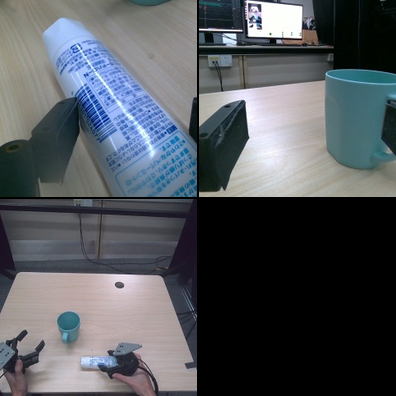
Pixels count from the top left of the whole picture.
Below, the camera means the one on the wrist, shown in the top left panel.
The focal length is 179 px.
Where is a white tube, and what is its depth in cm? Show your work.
Position in the image: (109, 98)
Endpoints: (96, 160), (156, 101)
Apparent size = sqrt((156 - 96)**2 + (160 - 101)**2) = 84 px
True size ~ 4.9 cm
Depth = focal length * true size / apparent size = 179 * 4.9 / 84 = 10.4 cm
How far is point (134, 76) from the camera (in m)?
0.143
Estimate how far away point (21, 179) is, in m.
0.048
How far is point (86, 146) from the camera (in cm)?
11.6
